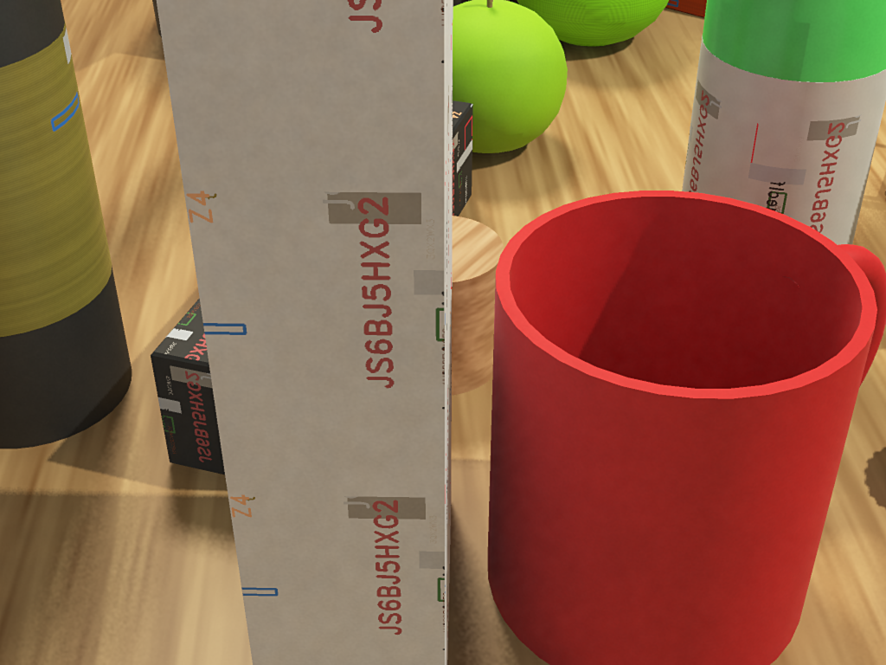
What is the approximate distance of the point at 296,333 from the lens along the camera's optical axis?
0.637ft

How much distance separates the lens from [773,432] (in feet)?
0.770

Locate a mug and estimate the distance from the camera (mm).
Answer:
(668, 472), 239 mm

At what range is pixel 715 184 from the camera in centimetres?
35.3

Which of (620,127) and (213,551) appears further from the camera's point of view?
(620,127)

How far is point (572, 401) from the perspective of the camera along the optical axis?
0.240m

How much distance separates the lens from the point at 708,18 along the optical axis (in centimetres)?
33.9

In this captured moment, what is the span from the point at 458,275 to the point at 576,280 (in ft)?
0.193

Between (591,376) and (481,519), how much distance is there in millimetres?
105

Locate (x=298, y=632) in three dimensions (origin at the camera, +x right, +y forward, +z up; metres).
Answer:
(-0.028, 0.237, -0.059)

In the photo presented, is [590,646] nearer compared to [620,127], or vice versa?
[590,646]

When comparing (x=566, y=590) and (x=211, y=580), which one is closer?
(x=566, y=590)

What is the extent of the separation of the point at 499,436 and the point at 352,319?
0.088 m

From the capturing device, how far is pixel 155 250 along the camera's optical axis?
44.0cm

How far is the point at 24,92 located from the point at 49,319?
0.216ft

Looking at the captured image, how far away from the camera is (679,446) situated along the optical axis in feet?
0.769

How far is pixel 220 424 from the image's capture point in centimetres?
20.6

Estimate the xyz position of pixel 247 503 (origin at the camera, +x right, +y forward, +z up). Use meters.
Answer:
(-0.035, 0.217, -0.031)
